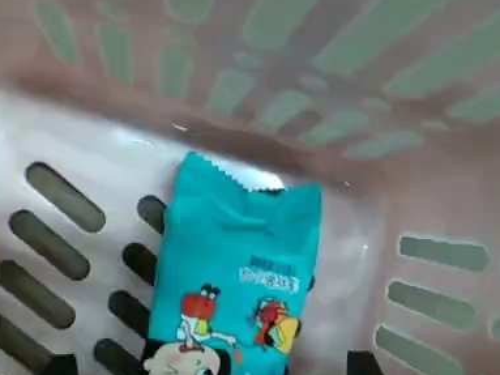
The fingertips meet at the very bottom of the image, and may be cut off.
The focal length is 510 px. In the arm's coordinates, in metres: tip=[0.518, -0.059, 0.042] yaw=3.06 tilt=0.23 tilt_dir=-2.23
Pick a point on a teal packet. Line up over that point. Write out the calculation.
Teal packet: pixel (218, 326)
Where the gripper would land: (216, 360)
Offset right in the picture ≈ 0.000 m
Offset up in the picture ≈ 0.012 m
Picture right, in the arm's axes = (cos(yaw), sin(yaw)) = (cos(3.06), sin(3.06)) = (-0.997, 0.082)
Picture up, in the arm's axes = (-sin(yaw), cos(yaw)) = (-0.082, -0.997)
Move = offset right × picture right + offset up × picture up = 0.000 × (-0.997, 0.082) + 0.012 × (-0.082, -0.997) = (-0.001, -0.012) m
Target = tip + move = (0.518, -0.059) + (-0.001, -0.012) = (0.517, -0.071) m
Distance to move = √((-0.001)² + (-0.012)²) = 0.012 m
Lined up before moving (within 0.02 m)? 0.012 < 0.02, so yes
